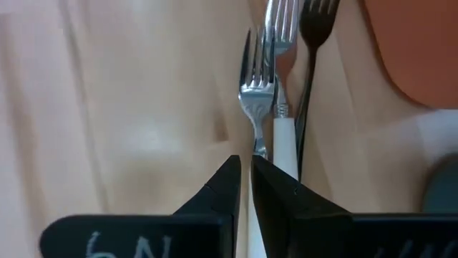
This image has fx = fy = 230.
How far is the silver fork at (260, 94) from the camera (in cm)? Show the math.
Physical size ≈ 2.2 cm
Endpoints: (239, 92), (273, 96)
Size in pixels = √((273 - 239)² + (96 - 92)²) = 34 px
Distance from the camera = focal length × physical size / size in pixels = 230 × 2.2 / 34 = 14.9 cm
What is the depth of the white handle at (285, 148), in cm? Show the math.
Physical size ≈ 1.4 cm
Endpoints: (273, 149), (295, 148)
Size in pixels = √((295 - 273)² + (149 - 148)²) = 22 px
Distance from the camera = focal length × physical size / size in pixels = 230 × 1.4 / 22 = 14.6 cm
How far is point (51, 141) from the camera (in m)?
0.143
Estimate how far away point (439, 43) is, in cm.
11.3
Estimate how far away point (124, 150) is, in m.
0.146
